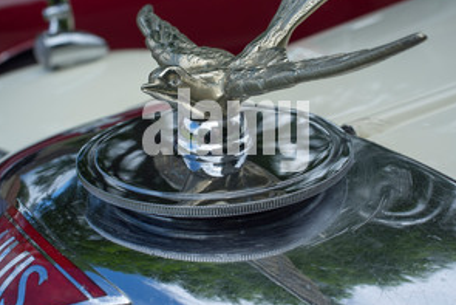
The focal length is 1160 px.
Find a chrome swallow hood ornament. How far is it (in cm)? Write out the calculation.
Location: (226, 123)
Opposite edges: (99, 200), (418, 33)
Span in the image = sqrt((418 - 99)^2 + (200 - 33)^2) = 360 px
Real span ≈ 13.8 cm
Depth = focal length * real span / span in the image = 1160 * 13.8 / 360 = 44.5 cm
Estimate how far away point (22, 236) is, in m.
0.460
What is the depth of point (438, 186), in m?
0.455
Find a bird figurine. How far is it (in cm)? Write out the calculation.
Location: (258, 53)
Opposite edges: (141, 87), (422, 34)
Span in the image = sqrt((422 - 141)^2 + (87 - 34)^2) = 286 px
Real span ≈ 11.1 cm
Depth = focal length * real span / span in the image = 1160 * 11.1 / 286 = 45.0 cm
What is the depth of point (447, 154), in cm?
48.8
